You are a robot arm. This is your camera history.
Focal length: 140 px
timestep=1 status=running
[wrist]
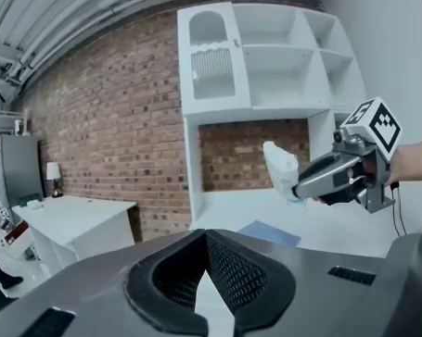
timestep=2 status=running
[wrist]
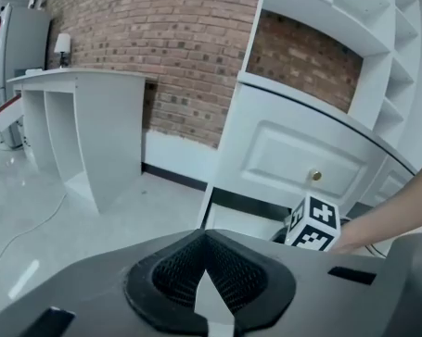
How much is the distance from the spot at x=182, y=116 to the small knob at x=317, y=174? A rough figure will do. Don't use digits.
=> eight hundred forty-nine millimetres
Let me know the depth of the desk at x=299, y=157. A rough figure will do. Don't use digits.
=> two hundred fifty-three millimetres
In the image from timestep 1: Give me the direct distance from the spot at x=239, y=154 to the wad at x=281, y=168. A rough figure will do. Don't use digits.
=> seven hundred twenty-four millimetres
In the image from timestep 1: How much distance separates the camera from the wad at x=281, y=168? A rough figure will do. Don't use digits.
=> one hundred eighty-seven millimetres
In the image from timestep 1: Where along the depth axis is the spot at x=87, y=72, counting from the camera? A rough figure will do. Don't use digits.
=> eight hundred eighty-six millimetres
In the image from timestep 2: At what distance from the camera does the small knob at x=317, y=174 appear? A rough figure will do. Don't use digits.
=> two hundred fifty millimetres
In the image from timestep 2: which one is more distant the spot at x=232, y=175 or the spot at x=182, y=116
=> the spot at x=182, y=116
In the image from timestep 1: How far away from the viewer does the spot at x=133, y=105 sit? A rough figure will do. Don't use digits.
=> nine hundred six millimetres
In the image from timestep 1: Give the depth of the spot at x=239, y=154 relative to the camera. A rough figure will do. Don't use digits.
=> nine hundred millimetres
